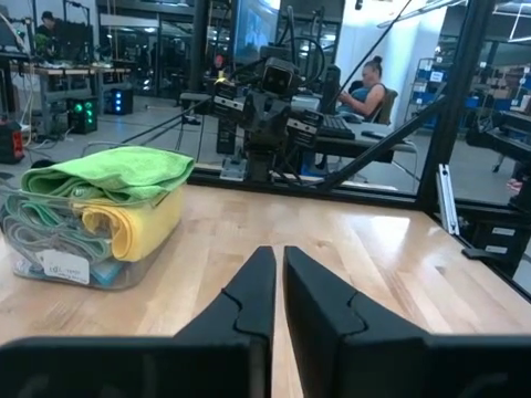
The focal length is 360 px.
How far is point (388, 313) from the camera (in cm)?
6.6
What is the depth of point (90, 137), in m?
3.903
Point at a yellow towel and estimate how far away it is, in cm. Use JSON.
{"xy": [141, 224], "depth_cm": 38.3}
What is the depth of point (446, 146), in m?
0.740
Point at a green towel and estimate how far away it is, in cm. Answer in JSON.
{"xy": [158, 166], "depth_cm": 47.7}
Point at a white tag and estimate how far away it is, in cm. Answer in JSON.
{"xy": [64, 265], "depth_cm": 38.4}
